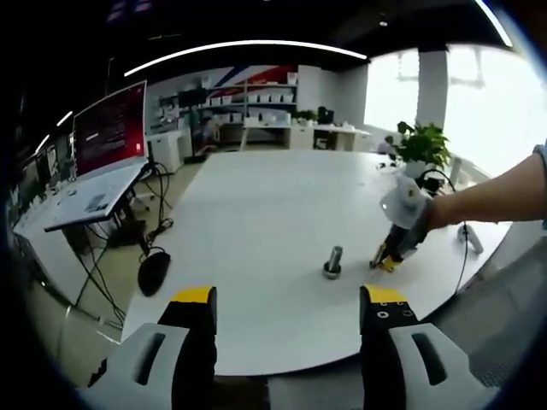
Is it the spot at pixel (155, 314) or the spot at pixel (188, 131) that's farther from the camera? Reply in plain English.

The more distant is the spot at pixel (188, 131).

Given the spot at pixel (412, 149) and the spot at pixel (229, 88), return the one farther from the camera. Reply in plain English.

Probably the spot at pixel (229, 88).

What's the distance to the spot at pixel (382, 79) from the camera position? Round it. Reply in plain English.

284 centimetres or so.

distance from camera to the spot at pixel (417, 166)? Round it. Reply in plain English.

It's about 83 centimetres away.

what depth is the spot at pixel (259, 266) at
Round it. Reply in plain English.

35 centimetres from the camera.

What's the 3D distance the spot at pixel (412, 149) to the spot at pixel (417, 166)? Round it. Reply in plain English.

Estimated: 11 centimetres.

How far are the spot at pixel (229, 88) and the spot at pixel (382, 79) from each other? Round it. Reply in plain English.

Just about 421 centimetres.

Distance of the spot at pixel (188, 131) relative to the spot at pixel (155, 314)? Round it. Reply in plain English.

approx 397 centimetres

